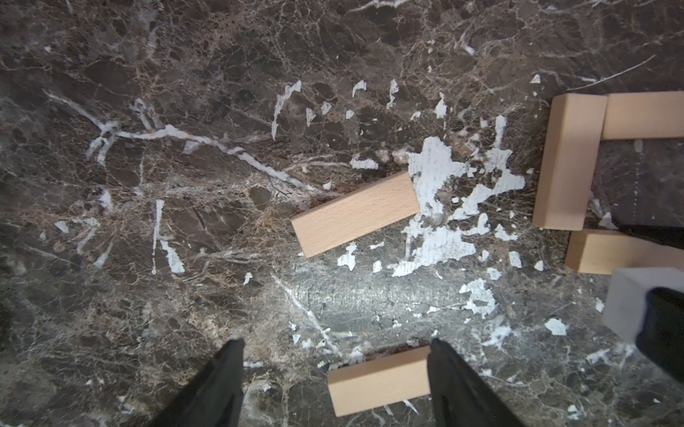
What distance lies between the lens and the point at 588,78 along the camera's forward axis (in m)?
0.196

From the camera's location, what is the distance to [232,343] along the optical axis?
9.0 cm

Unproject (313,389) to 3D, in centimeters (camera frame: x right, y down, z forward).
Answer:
(-2.4, 13.9, 22.9)

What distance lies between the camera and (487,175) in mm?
205

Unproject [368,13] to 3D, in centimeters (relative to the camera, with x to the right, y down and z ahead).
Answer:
(1.8, -13.0, 18.1)

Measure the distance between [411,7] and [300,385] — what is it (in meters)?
0.285

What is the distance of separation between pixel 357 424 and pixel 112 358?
21.1 cm

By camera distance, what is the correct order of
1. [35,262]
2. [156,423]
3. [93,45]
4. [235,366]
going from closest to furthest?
[156,423] < [235,366] < [93,45] < [35,262]

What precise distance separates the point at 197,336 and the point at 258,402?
0.075m

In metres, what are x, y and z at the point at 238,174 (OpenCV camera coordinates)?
(-0.077, -0.027, 0.195)

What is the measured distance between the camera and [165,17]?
0.175m

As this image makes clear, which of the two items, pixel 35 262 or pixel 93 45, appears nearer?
pixel 93 45

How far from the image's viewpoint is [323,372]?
0.744 ft

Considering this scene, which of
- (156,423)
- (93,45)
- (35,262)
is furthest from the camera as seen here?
(35,262)

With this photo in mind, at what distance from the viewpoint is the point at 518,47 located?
0.621 feet

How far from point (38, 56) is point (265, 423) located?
311 mm

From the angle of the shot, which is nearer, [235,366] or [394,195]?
[235,366]

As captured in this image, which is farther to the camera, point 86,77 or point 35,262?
point 35,262

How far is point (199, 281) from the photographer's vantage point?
0.682ft

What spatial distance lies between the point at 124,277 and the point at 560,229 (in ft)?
1.128

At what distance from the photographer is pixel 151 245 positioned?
0.201m

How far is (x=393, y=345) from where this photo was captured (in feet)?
0.740

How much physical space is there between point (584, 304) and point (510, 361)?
0.246 feet
